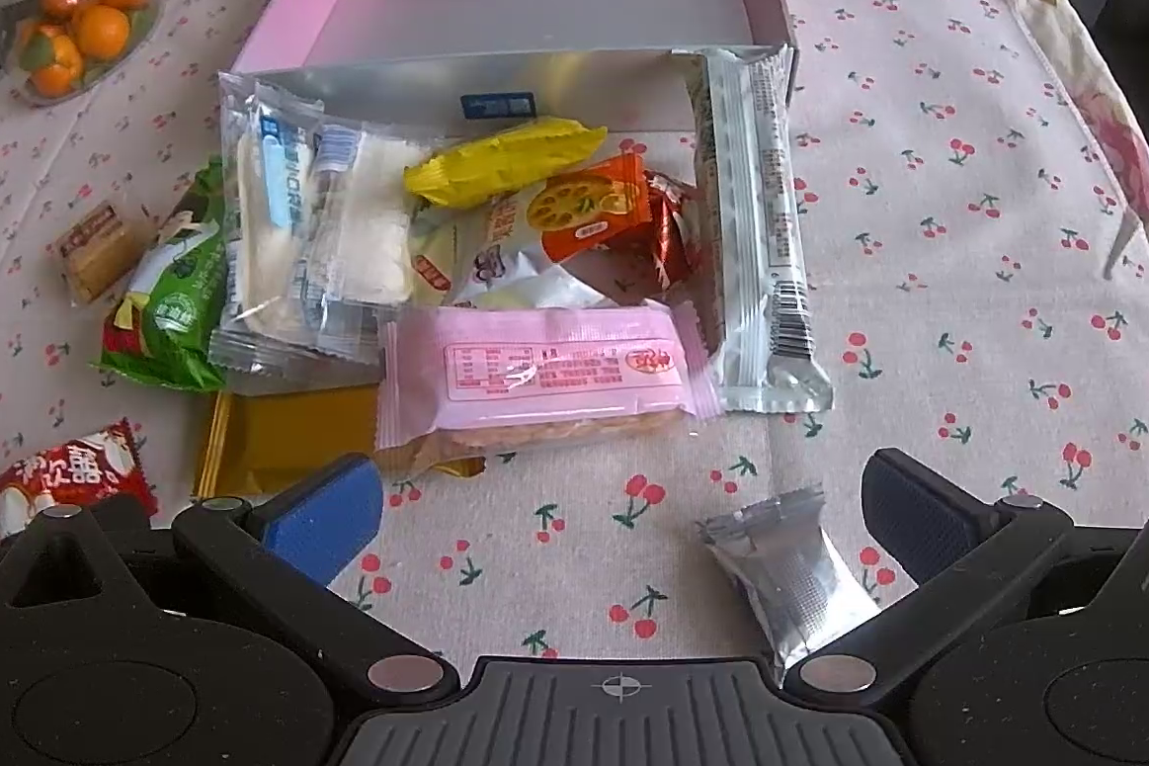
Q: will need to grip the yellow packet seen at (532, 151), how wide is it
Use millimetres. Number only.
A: 20
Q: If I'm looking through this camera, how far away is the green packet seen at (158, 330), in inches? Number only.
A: 8.6
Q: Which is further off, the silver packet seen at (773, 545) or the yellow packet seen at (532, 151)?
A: yellow packet
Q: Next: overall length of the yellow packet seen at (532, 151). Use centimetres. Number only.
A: 6.2
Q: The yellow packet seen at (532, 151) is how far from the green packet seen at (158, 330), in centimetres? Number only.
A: 14.4
